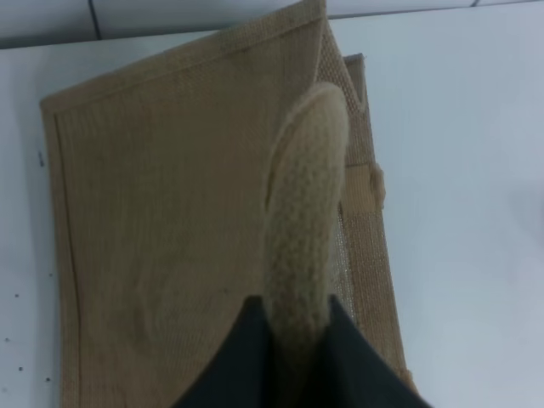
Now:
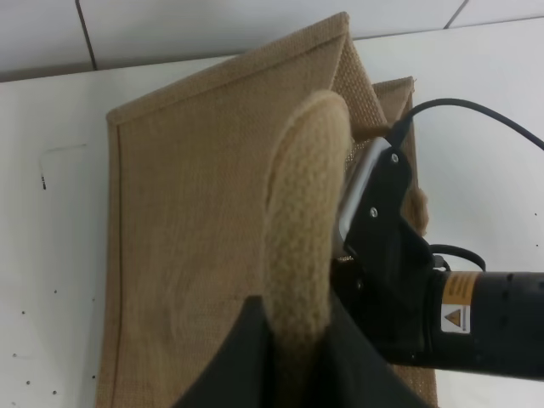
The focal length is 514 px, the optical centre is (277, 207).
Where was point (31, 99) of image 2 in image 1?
[25, 72]
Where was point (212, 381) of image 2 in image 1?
on the gripper
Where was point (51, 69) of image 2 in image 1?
[47, 41]
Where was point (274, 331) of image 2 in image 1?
on the gripper
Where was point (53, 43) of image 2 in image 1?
[48, 14]
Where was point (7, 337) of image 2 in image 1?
out of view
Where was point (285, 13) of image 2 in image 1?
out of view
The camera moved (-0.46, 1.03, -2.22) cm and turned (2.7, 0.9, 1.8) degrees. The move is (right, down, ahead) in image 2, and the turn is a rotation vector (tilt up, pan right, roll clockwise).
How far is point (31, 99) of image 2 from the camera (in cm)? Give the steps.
Match in image 1: (25, 72)
Lens distortion: small
With the camera's turn undone = (25, 72) rotated by (-2.7, -0.9, -1.8) degrees = (14, 105)
Shift in x = 14 - 31 = -17 px
Pixels from centre = 14 - 277 = -263 px
Depth = (focal length · move right - pixels from centre · move ahead) / shift = (514 · (-0.46) - (-263) · (-2.22)) / (-17) = (-236.44 - 583.86) / (-17) = -820.3 / (-17) = 48.3 cm
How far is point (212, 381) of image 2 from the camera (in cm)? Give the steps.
Match in image 1: it moves with the camera, so can't triangulate
Depth by eye ≈ 8.5 cm
